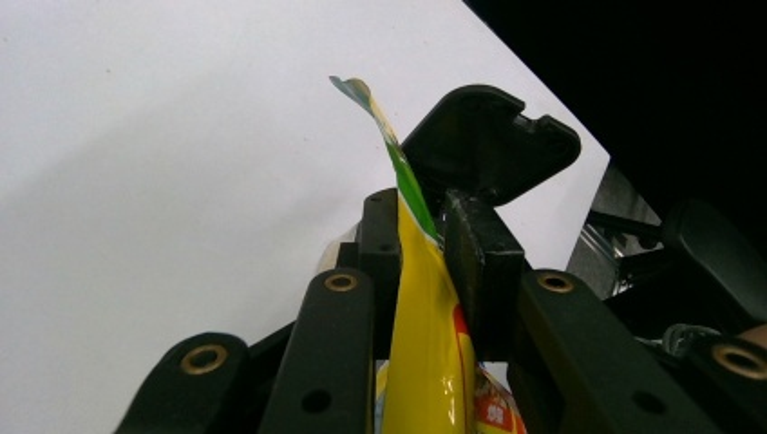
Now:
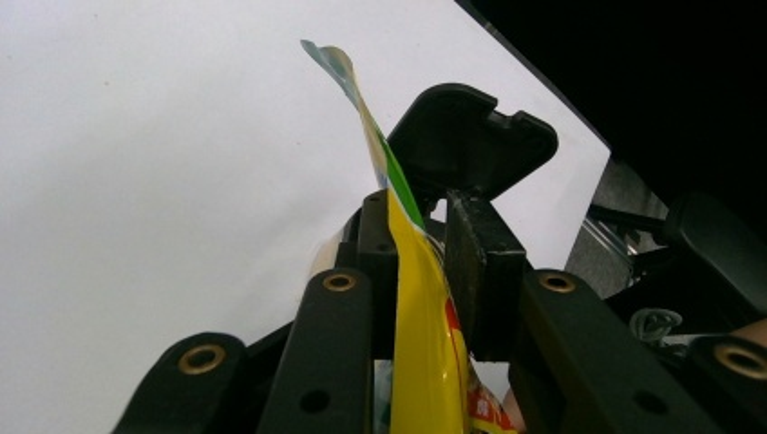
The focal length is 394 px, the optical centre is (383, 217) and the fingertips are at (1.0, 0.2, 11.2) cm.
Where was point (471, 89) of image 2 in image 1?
[498, 91]
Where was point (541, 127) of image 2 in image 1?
[566, 132]
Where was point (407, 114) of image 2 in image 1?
[430, 115]
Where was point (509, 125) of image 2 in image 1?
[533, 129]
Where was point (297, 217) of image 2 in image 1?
[302, 216]
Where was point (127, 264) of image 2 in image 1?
[128, 261]
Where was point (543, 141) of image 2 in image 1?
[566, 146]
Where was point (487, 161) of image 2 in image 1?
[503, 164]
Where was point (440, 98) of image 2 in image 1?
[466, 99]
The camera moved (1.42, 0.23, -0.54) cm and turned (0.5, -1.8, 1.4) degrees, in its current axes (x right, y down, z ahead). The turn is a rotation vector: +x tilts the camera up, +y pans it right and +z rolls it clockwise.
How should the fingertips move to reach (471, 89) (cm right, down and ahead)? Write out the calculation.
Same point in image 1: (498, 91)
Lens distortion: small
With the camera's turn undone = (498, 91) rotated by (-0.5, 1.8, -1.4) degrees = (508, 91)
Parallax in x = 508 − 471 = 37 px
Pixels from centre = 508 − 383 = 125 px
Depth = (focal length × move right − pixels from centre × move ahead) / parallax = (394 × 1.42 − 125 × (-0.54)) / 37 = (559.48 − (-67.5)) / 37 = 626.98 / 37 = 16.9 cm
Right of the camera = (x − centre x) × depth / focal length = (471 − 383) × 16.9 / 394 = 3.8 cm
Down from the camera = (y − centre y) × depth / focal length = (89 − 217) × 16.9 / 394 = -5.5 cm
From the fingertips = (right, down, depth) − fingertips = (3.8, -5.5, 16.9) − (1.0, 0.2, 11.2) = (2.8, -5.7, 5.7) cm
Between the fingers? no
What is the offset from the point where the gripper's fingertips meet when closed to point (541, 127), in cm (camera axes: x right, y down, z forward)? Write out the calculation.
Same point in image 1: (566, 132)
Lens distortion: small
With the camera's turn undone = (566, 132) rotated by (-0.5, 1.8, -1.4) degrees = (579, 130)
Parallax in x = 579 − 541 = 38 px
Pixels from centre = 579 − 383 = 196 px
Depth = (focal length × move right − pixels from centre × move ahead) / parallax = (394 × 1.42 − 196 × (-0.54)) / 38 = (559.48 − (-105.84)) / 38 = 665.32 / 38 = 17.5 cm
Right of the camera = (x − centre x) × depth / focal length = (541 − 383) × 17.5 / 394 = 7.0 cm
Down from the camera = (y − centre y) × depth / focal length = (127 − 217) × 17.5 / 394 = -4.0 cm
From the fingertips = (right, down, depth) − fingertips = (7.0, -4.0, 17.5) − (1.0, 0.2, 11.2) = (6.0, -4.2, 6.3) cm
Between the fingers? no
